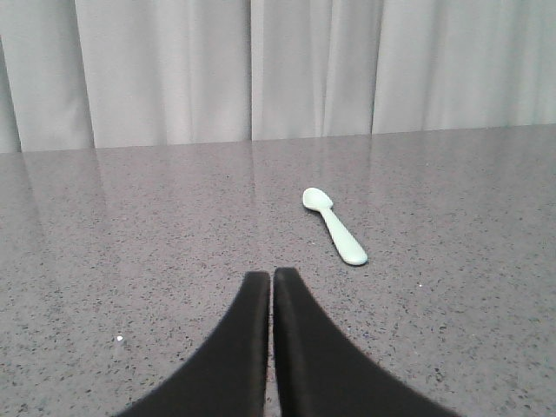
depth reading for the spot at (493, 327):
12 inches
the spot at (446, 109) vs the spot at (140, 263) nearer camera:
the spot at (140, 263)
the spot at (219, 362) camera range:
3 inches
